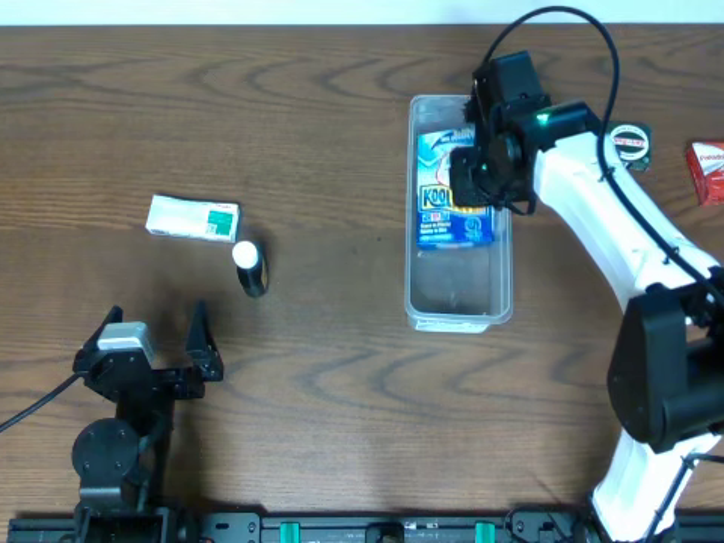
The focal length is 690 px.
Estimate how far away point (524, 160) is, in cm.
62.8
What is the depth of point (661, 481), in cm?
57.4
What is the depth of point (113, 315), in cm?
74.6
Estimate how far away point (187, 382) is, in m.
0.691
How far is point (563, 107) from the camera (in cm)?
63.0
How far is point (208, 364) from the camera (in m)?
0.708
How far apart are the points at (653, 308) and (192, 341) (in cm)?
43.6
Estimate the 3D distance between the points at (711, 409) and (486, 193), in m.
0.363
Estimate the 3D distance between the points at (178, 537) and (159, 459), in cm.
9.4
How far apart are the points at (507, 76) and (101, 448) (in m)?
0.511
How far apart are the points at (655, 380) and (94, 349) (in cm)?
52.5
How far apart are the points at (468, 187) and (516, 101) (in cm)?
13.7
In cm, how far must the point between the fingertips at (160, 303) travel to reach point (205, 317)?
5.4
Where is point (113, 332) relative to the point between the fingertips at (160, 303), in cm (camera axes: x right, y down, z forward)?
-5.1, 3.1, -0.1
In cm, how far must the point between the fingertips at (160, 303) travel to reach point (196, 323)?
6.4
